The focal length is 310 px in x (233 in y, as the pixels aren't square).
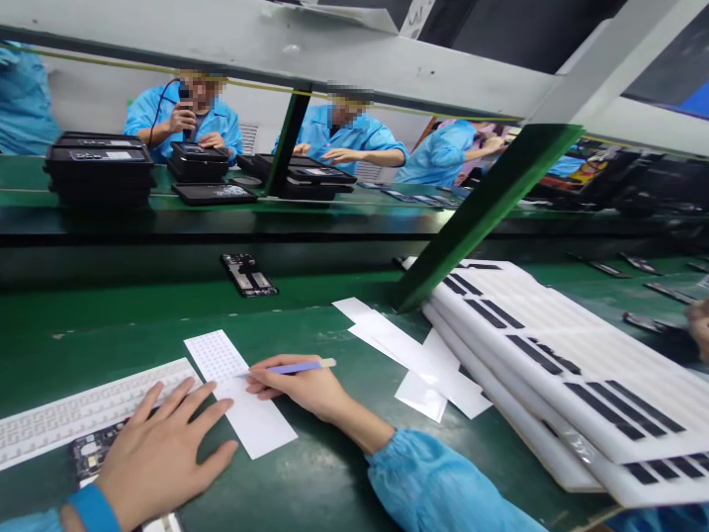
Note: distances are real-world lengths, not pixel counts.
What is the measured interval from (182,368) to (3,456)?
19.6 cm

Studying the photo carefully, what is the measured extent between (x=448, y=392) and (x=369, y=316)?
7.02 inches

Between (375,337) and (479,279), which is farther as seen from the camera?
(479,279)

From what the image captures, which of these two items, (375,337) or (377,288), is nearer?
(375,337)

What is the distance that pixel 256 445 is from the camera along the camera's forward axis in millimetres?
318

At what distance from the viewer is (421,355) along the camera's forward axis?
56.3 centimetres

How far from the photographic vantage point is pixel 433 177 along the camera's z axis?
2087 mm

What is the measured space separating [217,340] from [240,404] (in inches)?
4.57

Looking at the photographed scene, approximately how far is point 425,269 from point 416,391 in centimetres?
24.0

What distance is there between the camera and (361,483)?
34.9cm

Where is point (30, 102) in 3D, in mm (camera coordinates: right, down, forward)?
(-1091, -772, 780)

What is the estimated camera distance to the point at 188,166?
90.3cm

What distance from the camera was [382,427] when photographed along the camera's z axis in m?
0.352

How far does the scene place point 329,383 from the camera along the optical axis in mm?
370

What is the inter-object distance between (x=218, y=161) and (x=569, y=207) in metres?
1.961

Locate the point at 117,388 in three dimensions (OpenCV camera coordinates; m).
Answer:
(-0.268, 0.193, 0.298)

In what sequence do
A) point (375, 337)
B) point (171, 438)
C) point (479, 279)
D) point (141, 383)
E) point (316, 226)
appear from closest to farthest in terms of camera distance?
point (171, 438), point (141, 383), point (375, 337), point (479, 279), point (316, 226)

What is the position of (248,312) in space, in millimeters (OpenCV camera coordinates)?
(-173, 105, 505)

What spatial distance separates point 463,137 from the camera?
6.560 ft

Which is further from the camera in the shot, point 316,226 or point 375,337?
point 316,226

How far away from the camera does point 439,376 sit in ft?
1.744

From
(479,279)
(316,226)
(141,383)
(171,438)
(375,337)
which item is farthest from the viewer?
(316,226)

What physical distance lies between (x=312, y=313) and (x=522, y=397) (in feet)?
1.002
